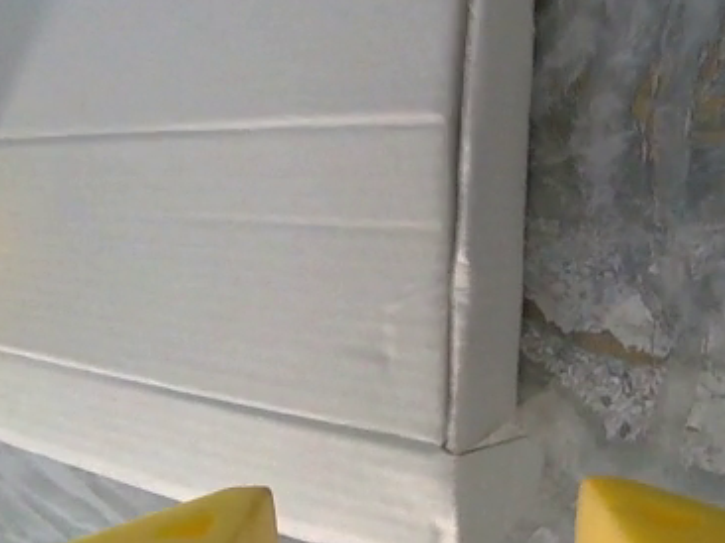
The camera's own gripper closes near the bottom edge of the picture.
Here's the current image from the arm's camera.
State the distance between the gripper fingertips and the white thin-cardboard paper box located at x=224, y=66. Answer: Around 0.117 m.
